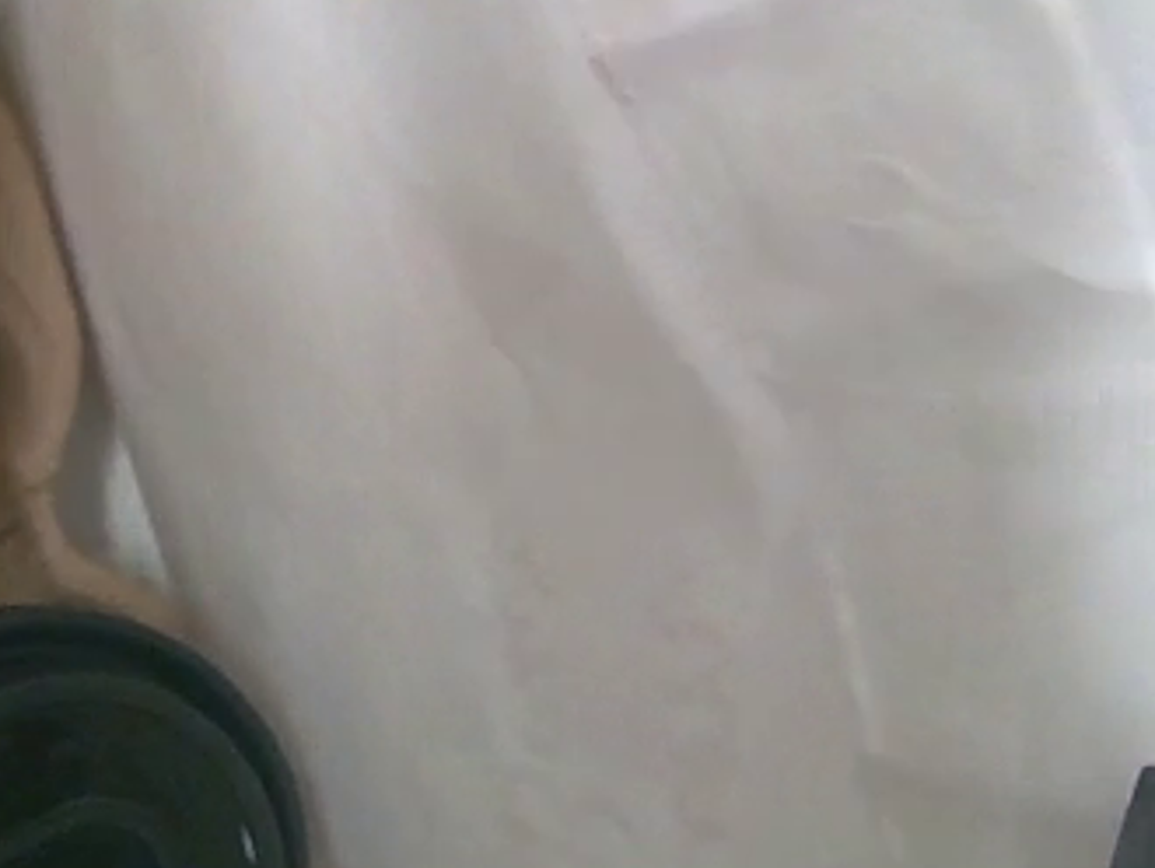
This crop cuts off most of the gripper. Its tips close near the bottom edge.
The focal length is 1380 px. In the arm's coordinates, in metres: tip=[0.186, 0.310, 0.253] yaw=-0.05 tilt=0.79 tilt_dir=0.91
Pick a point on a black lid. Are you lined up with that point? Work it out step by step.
Black lid: at (71, 806)
Going straight down, the gripper lands at: (61, 713)
Error right in the image ≈ 0.002 m
Error up in the image ≈ -0.014 m
Image right, in the arm's axes = (cos(yaw), sin(yaw)) = (cos(-0.05), sin(-0.05)) = (0.999, -0.050)
Image up, in the arm's axes = (-sin(yaw), cos(yaw)) = (0.050, 0.999)
Move = error right × image right + error up × image up = 0.002 × (0.999, -0.050) + (-0.014) × (0.050, 0.999) = (0.001, -0.014) m
Target = tip + move = (0.186, 0.310) + (0.001, -0.014) = (0.187, 0.296) m
Length of the move = √(0.001² + (-0.014)²) = 0.014 m
Lined up (within 0.02 m)? 0.014 < 0.02, so yes
